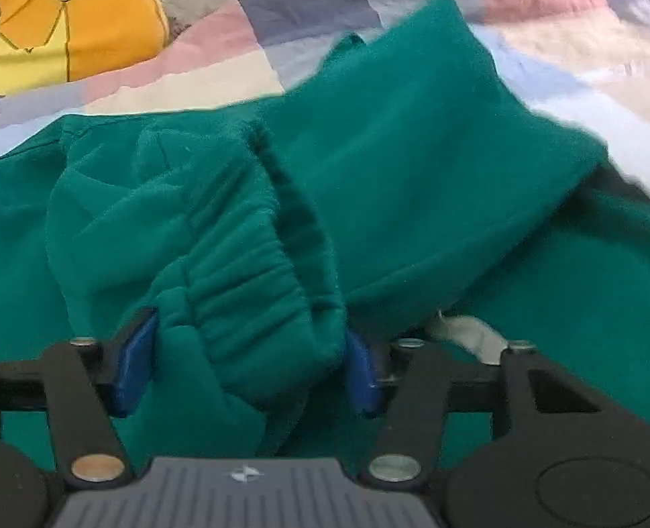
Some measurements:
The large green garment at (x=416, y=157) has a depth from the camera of 23.3 centimeters.
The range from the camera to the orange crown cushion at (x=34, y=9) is 68.4 centimeters.
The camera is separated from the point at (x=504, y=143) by 27.5 centimeters.
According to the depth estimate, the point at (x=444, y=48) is 28.6 centimeters from the camera.
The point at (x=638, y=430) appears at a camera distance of 6.9 centimeters.
